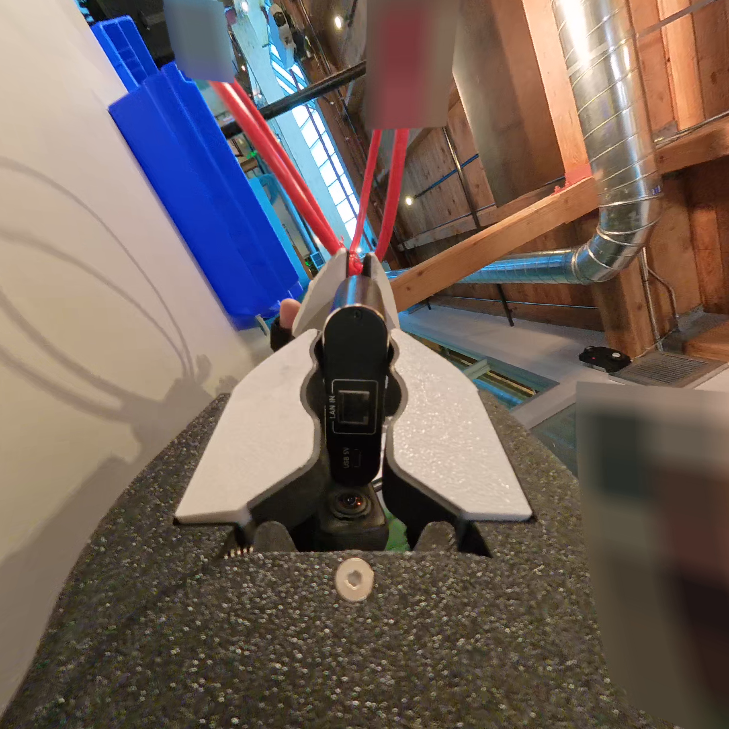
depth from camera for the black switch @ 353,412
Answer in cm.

11.6 centimetres, roughly.

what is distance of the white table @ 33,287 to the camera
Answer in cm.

Depth: 12.6 centimetres.

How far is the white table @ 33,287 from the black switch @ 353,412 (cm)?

I'd say 13.8 centimetres.

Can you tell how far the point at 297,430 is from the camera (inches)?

It's roughly 3.2 inches from the lens.

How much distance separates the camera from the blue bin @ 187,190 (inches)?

Somewhere near 15.0 inches.

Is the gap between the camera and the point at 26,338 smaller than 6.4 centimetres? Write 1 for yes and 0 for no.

0

